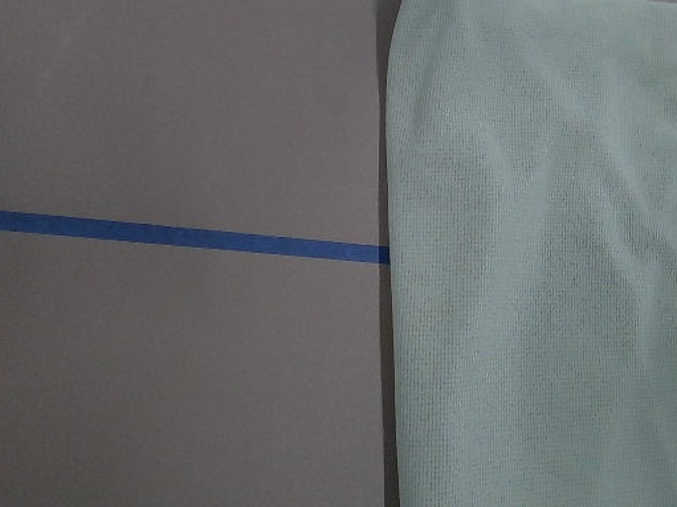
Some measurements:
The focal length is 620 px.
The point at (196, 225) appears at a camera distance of 33 cm.
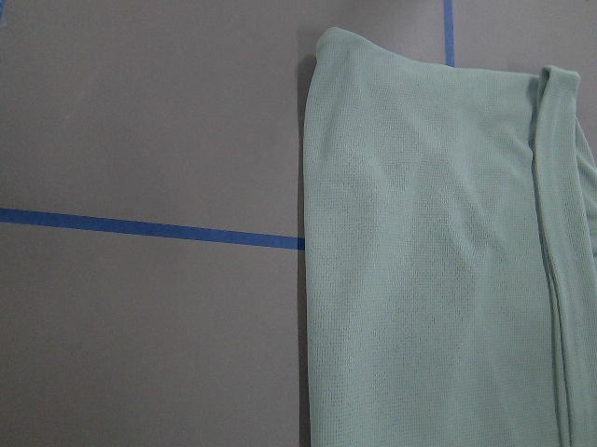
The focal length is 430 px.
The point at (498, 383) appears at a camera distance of 36 cm.
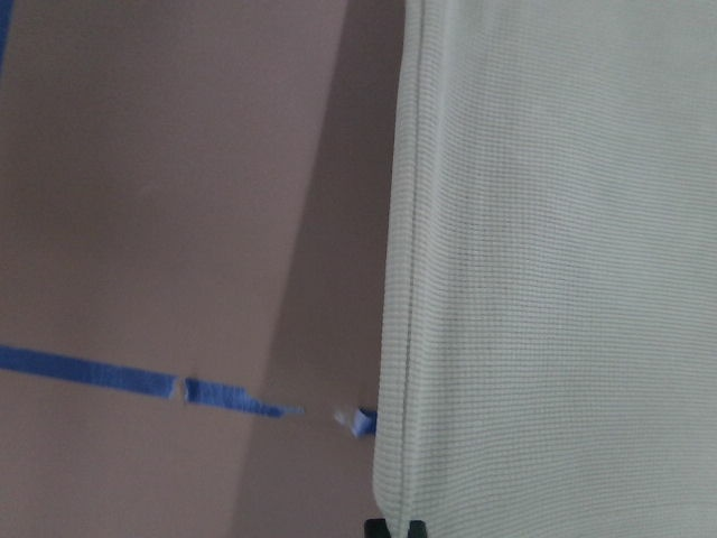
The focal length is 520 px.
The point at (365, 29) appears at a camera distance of 21 cm.
